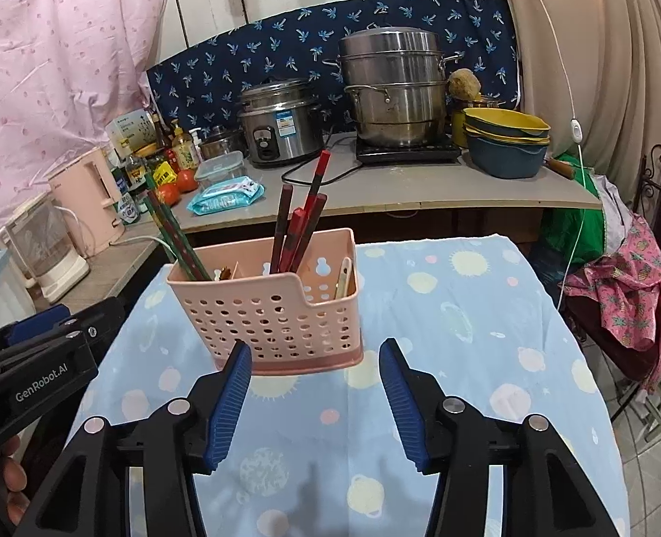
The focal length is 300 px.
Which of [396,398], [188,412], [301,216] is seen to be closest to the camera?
[188,412]

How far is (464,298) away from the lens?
393 millimetres

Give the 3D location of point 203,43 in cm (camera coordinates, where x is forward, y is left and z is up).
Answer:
(84.8, 47.5, 87.6)

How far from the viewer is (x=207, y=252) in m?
0.315

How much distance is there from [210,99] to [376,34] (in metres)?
0.770

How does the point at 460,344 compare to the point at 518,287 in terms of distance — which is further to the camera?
the point at 518,287

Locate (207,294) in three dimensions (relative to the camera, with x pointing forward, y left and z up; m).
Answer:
(0.269, 0.117, -0.025)

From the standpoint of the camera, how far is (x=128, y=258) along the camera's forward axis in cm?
54.3

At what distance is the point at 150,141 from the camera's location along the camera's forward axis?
1019 mm

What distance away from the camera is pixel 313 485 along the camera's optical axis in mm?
228

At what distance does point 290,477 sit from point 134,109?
136.2cm

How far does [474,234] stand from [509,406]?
22.95 inches

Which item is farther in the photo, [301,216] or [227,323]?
[227,323]

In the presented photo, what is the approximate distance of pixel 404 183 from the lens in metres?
0.659

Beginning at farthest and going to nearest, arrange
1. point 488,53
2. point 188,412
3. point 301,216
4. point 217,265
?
point 488,53
point 217,265
point 301,216
point 188,412

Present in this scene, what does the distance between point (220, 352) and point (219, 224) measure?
1.317 ft

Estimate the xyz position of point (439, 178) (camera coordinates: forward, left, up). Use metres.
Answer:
(0.668, -0.263, 0.215)

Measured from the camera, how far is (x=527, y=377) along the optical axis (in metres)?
0.277

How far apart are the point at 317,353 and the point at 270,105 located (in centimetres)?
73.7

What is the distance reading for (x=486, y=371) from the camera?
0.298m

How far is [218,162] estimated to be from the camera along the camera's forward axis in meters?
0.838

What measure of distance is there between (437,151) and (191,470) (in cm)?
80.7

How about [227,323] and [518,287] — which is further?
[518,287]
